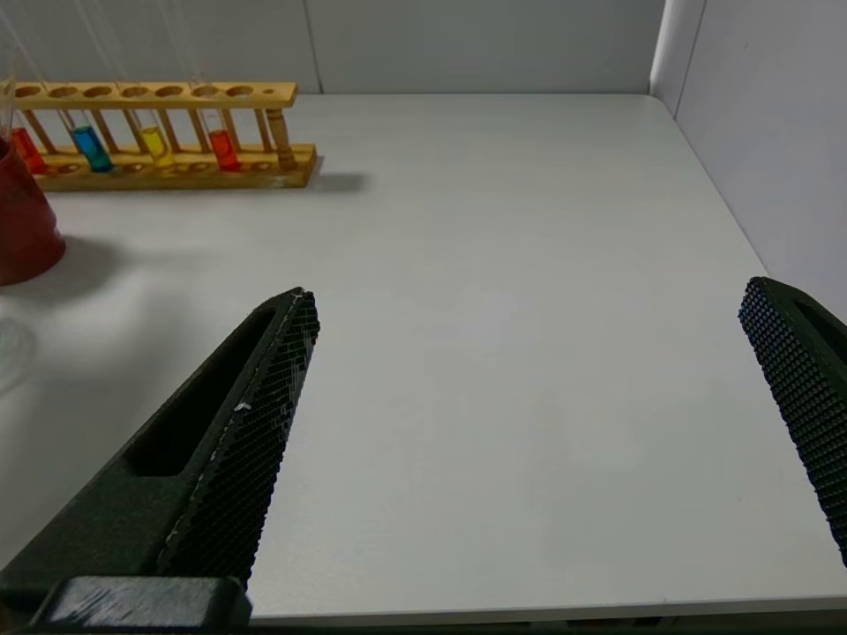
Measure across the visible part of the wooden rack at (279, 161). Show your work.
Real size ~ 9.8 cm
Edge pixels: (166, 83), (166, 188)
Size in the image = 188 - 83 = 105 px
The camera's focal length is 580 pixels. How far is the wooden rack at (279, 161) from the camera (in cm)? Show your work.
Distance from the camera = focal length * real size / size in the image = 580 * 9.8 / 105 = 54.1 cm
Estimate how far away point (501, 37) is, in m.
0.733
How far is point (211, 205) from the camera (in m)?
0.551
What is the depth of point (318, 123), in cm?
70.5
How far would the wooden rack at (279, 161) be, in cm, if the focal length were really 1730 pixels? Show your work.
Distance from the camera = focal length * real size / size in the image = 1730 * 9.8 / 105 = 161.5 cm
